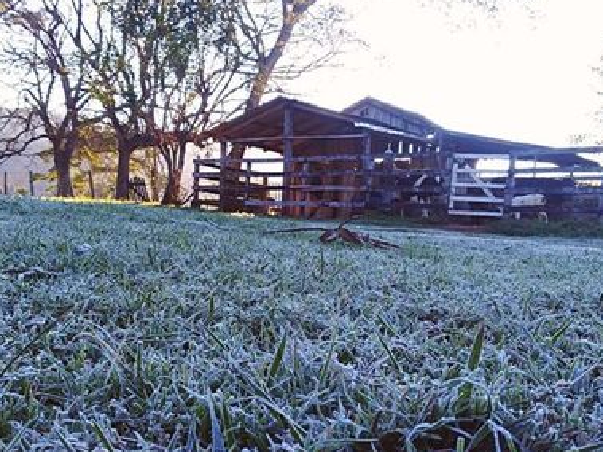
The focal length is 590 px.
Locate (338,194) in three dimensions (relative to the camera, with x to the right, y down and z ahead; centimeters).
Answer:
(88, -74, 1474)

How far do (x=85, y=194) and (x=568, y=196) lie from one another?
2413cm

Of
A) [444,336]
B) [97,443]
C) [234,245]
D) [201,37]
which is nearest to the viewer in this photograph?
[97,443]

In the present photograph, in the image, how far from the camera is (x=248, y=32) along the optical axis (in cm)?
1852

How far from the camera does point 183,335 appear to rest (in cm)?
108

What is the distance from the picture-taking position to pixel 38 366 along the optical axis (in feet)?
2.75

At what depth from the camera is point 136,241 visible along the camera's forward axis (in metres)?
2.61

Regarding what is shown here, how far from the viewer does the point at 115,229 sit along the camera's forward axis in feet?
10.6

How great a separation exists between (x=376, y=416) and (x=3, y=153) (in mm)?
22694

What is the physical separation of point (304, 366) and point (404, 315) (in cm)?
57

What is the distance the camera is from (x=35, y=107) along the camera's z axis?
20.4 metres

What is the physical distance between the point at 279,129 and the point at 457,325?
1512cm

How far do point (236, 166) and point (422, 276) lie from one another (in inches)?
532

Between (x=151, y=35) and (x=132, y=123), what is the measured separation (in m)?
2.73

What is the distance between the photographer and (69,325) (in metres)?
1.07

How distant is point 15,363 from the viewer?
32.9 inches

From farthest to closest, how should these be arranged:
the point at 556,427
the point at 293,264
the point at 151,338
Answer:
the point at 293,264 > the point at 151,338 > the point at 556,427

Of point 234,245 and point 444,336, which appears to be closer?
point 444,336

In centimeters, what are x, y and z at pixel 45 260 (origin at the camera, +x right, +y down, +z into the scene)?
(-78, 10, 174)

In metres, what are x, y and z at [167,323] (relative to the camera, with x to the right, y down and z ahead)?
(-0.26, 0.19, 1.13)

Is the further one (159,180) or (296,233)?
(159,180)

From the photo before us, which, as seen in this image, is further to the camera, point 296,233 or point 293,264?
point 296,233

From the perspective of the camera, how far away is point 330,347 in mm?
980
